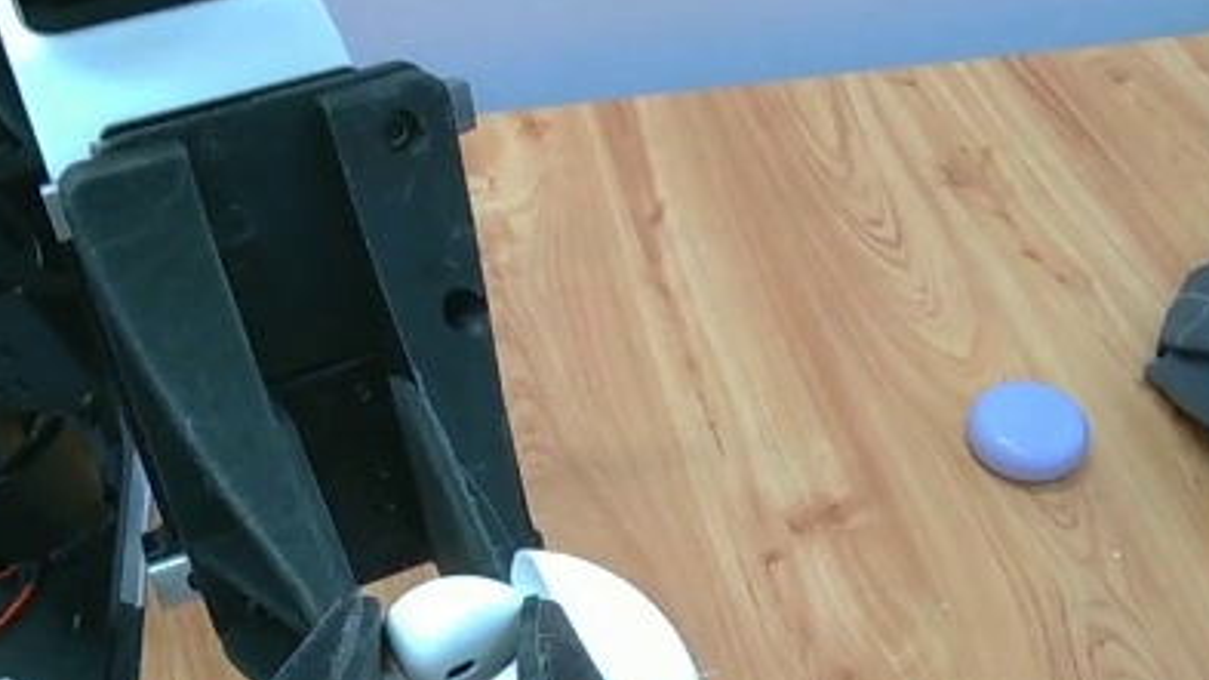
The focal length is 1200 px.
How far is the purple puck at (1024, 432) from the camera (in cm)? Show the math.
Real size ≈ 4.9 cm
Edges: (970, 432), (1090, 432)
Size in the image = 1090 − 970 = 120 px
Depth = focal length × real size ÷ size in the image = 1200 × 4.9 ÷ 120 = 49.0 cm
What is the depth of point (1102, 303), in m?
0.579
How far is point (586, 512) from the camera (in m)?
0.510
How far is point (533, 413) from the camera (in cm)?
54.9
